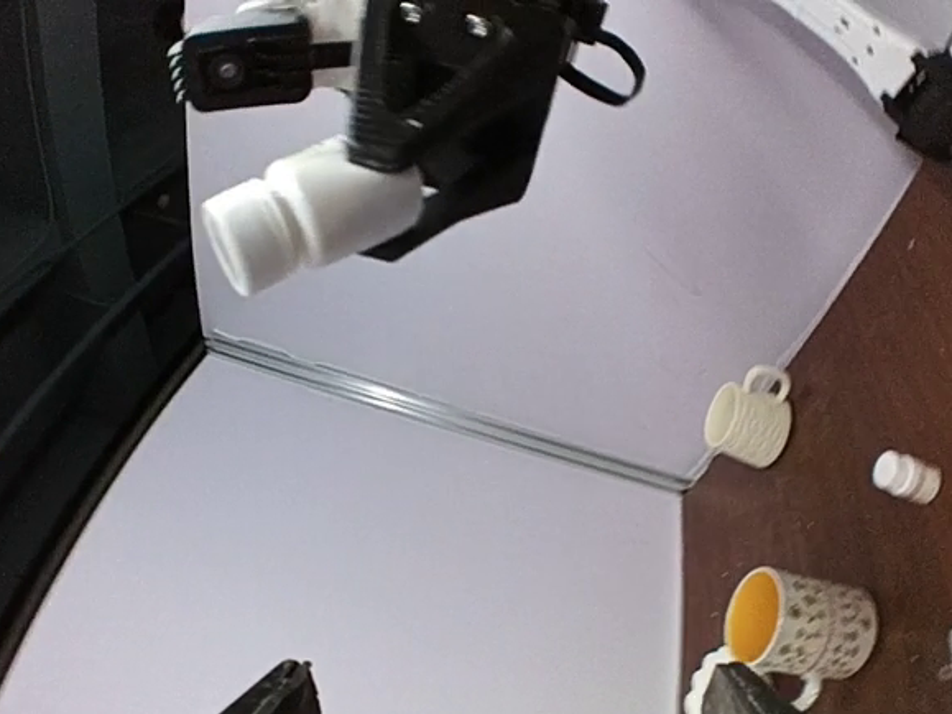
1. In a left-right flipped copy of this image, is the white cap located at column 245, row 221 to the right or left of the gripper?
right
2. Sorting detections by x descending, would the white bottle located at column 318, row 209 come before or after an object sitting exactly at the image centre?
after
